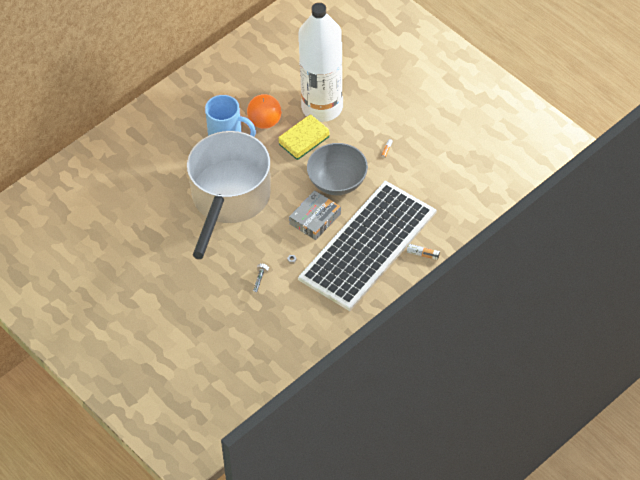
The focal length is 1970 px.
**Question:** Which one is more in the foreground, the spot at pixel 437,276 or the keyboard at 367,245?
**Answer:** the spot at pixel 437,276

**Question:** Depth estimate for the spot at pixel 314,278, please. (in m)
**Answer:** 3.95 m

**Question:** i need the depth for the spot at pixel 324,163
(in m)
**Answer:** 4.12 m

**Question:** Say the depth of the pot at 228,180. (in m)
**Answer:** 4.11 m

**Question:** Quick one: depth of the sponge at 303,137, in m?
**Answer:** 4.15 m

